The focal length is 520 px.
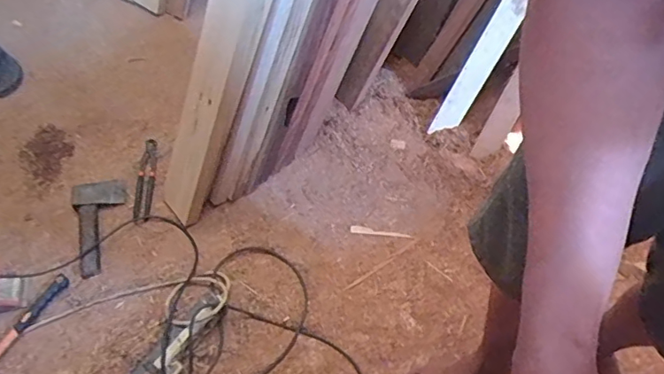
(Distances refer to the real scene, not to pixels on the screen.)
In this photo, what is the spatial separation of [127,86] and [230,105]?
0.638m

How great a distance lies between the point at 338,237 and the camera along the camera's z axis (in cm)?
123.4

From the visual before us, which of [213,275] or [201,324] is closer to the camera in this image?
[201,324]

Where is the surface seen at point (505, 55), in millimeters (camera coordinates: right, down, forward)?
(426, -324, 1276)

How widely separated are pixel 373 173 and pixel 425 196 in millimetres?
145

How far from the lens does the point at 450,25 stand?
1380mm

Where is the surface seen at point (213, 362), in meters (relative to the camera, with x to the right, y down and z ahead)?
(-0.240, 0.356, 1.054)

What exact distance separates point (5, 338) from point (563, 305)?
45.21 inches

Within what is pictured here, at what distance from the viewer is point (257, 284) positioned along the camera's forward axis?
1.146 m

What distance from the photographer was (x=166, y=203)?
4.188 feet

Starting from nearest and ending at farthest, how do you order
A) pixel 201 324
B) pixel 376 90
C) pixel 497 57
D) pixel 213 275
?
pixel 201 324 → pixel 213 275 → pixel 497 57 → pixel 376 90

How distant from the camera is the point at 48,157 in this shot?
54.10 inches

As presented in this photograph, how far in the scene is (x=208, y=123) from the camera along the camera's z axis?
1.076m

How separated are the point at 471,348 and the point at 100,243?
0.862 meters

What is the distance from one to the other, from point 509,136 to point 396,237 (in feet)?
1.257

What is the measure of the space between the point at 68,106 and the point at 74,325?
0.661 meters

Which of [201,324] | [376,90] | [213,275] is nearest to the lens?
[201,324]

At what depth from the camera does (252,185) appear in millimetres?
1283

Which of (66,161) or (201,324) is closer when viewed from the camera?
(201,324)

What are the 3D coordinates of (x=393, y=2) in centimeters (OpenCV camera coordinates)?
(14.9, -44.8, 125.8)

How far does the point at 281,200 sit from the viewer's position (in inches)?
50.74

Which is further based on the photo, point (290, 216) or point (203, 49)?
point (290, 216)

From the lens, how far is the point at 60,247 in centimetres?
120.0
